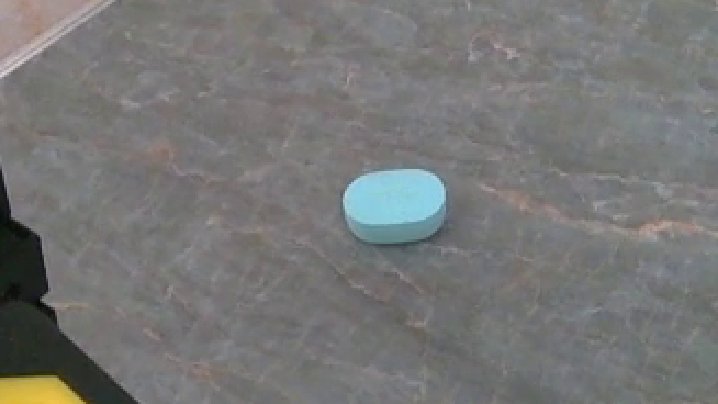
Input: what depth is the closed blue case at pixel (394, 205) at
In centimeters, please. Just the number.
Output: 49.7
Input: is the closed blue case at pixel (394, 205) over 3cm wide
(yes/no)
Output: Yes
